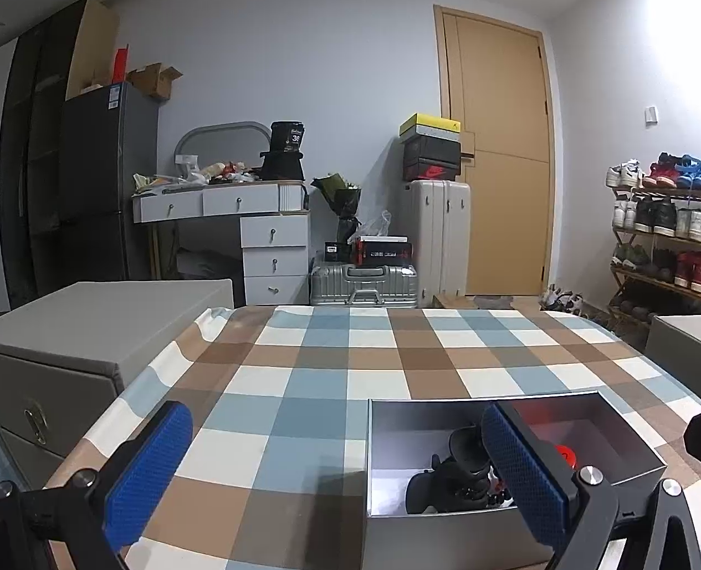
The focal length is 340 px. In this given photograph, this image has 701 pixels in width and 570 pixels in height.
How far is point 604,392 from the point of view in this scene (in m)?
0.307

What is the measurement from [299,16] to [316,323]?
7.499 feet

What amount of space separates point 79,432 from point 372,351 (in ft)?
1.315

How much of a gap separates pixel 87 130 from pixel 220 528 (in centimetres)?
215.5

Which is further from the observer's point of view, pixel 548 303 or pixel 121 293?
pixel 548 303

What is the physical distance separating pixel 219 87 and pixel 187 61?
36.7cm

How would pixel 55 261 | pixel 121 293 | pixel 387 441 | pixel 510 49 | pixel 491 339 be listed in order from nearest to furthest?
pixel 387 441 < pixel 491 339 < pixel 121 293 < pixel 55 261 < pixel 510 49

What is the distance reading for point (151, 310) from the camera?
434 millimetres

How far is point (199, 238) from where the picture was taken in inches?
80.24

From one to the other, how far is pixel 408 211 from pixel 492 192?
77.4 centimetres

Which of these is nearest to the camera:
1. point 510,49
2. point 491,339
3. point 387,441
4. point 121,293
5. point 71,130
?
point 387,441

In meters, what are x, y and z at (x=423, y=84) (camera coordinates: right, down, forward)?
(0.490, -1.338, 1.957)

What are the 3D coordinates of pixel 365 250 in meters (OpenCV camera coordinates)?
(0.066, -0.152, 1.499)

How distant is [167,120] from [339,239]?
1.449 m

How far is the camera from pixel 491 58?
1925 mm

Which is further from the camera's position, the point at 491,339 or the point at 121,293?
the point at 121,293

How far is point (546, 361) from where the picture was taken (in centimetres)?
39.5

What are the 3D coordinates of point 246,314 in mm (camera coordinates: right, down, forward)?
(-171, 48, 544)

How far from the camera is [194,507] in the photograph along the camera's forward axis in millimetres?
175

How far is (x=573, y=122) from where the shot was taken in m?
1.890

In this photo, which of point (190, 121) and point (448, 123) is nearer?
point (448, 123)

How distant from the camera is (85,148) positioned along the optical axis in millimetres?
1408

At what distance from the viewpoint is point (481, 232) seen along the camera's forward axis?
2.234 metres
